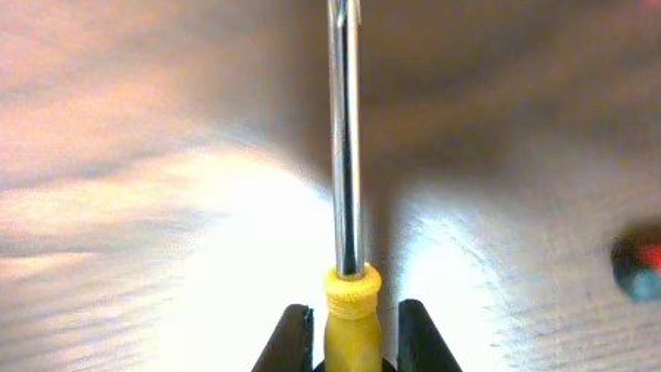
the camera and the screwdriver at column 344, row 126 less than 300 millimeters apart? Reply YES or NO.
YES
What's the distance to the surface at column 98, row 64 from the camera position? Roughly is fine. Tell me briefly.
127 millimeters, roughly.
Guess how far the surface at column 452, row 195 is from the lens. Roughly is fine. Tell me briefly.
122 millimeters.
